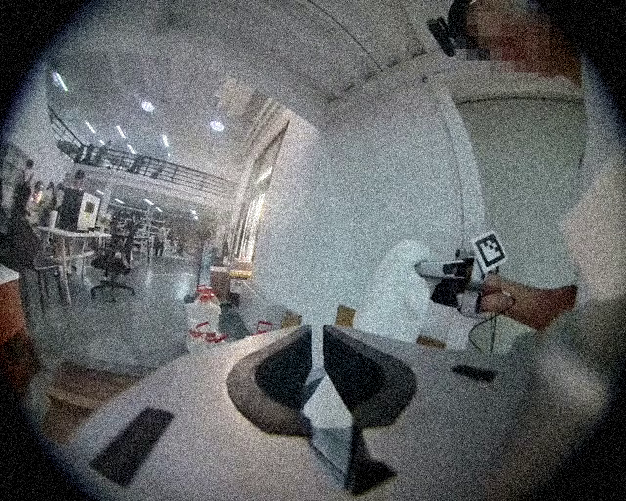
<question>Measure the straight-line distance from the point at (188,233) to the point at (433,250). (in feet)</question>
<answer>22.6</answer>
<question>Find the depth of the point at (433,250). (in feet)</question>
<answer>1.9</answer>
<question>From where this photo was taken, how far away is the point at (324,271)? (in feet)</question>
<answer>3.5</answer>
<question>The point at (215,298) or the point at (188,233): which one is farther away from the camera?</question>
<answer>point at (188,233)</answer>
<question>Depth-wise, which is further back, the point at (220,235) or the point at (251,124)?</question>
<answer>point at (220,235)</answer>
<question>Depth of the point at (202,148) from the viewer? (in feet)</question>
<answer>14.5</answer>
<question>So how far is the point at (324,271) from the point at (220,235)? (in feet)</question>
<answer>18.0</answer>
